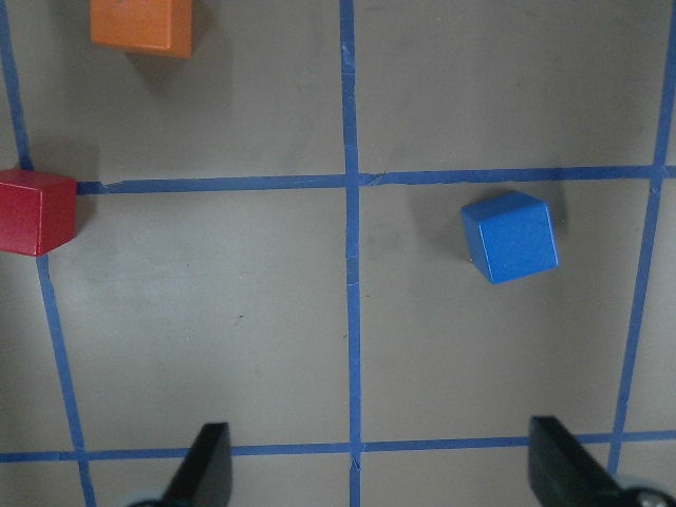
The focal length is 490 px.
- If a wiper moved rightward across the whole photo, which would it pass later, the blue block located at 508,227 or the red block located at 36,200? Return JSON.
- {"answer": "the blue block"}
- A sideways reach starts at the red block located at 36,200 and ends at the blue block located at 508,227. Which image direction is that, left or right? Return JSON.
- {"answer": "right"}
